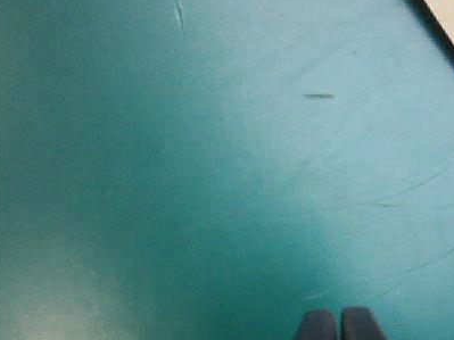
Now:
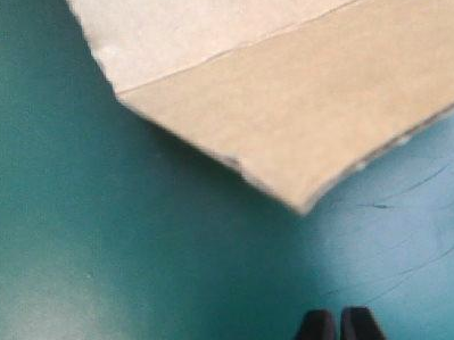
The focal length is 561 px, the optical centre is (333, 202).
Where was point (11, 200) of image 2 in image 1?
[16, 197]
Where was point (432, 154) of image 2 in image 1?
[435, 153]
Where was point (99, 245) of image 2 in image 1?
[102, 242]
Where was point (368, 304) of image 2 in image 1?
[369, 303]
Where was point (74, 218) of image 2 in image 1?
[78, 216]
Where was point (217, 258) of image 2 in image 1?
[220, 256]
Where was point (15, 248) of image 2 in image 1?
[19, 245]
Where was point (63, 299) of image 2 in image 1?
[66, 296]
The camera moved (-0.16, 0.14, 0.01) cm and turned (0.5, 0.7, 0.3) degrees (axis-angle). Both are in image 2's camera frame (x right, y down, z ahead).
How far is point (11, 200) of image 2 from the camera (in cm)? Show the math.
Match in image 1: (16, 197)
Lens distortion: too large to triangulate
Depth ≈ 17.3 cm
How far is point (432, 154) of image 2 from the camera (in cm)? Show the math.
Match in image 1: (435, 153)
Lens distortion: small
Corrected for the turn = (435, 153) rotated by (-0.5, -0.7, -0.3) degrees = (428, 158)
Shift in x = 428 - 432 = -4 px, too small to triangulate
Depth ≈ 18.5 cm
